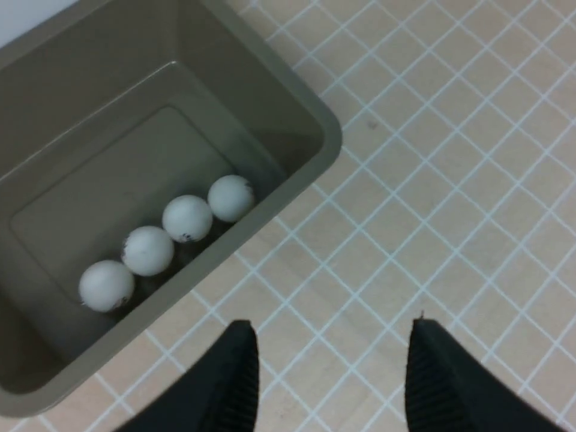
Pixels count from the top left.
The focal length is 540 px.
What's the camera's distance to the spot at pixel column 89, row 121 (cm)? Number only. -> 49.6
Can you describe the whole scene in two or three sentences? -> A dark grey bin with rounded corners sits on a pale tiled surface, with four white balls lined up along one inner side. Two black gripper fingers reach in from the bottom edge, and the tiles to the right are bare.
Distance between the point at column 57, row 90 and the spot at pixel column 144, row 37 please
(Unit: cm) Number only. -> 8.6
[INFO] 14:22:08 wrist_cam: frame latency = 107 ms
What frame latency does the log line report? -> The log line reports a frame latency of 107 ms.
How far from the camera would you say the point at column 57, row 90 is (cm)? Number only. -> 45.4
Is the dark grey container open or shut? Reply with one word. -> Open
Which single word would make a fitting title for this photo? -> Balls
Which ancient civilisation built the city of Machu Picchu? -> The Inca
